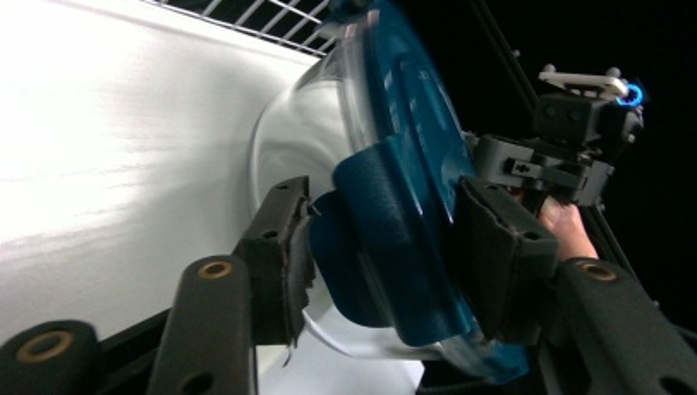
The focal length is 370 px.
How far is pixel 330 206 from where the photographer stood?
10.3 cm

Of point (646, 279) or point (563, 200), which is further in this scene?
point (646, 279)

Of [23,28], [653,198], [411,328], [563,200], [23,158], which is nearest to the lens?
[411,328]

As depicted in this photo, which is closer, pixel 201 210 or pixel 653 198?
pixel 201 210

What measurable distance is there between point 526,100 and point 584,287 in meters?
1.18

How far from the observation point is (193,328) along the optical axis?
54 mm

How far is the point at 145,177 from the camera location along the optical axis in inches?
13.24

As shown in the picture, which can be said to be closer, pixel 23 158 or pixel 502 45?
pixel 23 158

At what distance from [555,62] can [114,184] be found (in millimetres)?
1145

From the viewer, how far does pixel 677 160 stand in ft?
3.17

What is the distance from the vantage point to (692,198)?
3.173 feet

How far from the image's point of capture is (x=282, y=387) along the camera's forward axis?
0.37m

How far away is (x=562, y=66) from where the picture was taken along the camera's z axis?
3.439ft

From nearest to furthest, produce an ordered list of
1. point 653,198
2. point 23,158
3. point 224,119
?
1. point 23,158
2. point 224,119
3. point 653,198

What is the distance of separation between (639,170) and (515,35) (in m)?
0.51

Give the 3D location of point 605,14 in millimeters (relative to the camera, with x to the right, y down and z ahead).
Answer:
(689, -492, 991)

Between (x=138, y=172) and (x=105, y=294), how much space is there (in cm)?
11.5

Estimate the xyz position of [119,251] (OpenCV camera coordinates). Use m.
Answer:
(-0.177, 0.042, 0.287)

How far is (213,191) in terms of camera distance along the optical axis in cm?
39.5

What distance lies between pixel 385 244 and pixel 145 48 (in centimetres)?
43.2

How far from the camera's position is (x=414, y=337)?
0.327 feet

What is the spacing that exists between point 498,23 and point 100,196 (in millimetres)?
1149

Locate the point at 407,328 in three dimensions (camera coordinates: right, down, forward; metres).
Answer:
(0.016, 0.035, 0.099)
